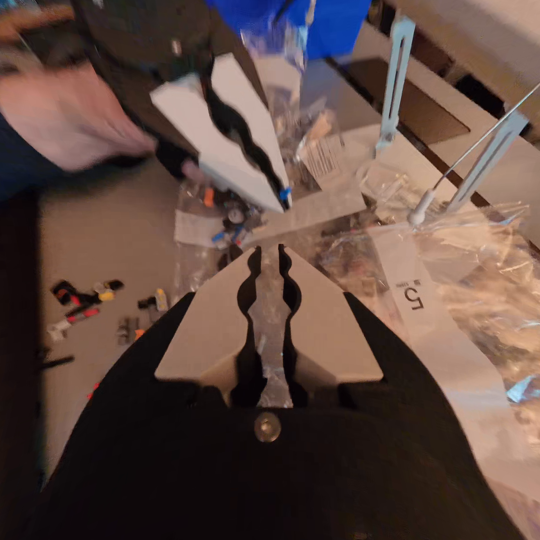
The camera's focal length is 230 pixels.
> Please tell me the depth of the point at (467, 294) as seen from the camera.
about 206 mm
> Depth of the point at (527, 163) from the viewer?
about 332 mm
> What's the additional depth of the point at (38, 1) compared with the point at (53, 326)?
about 201 mm
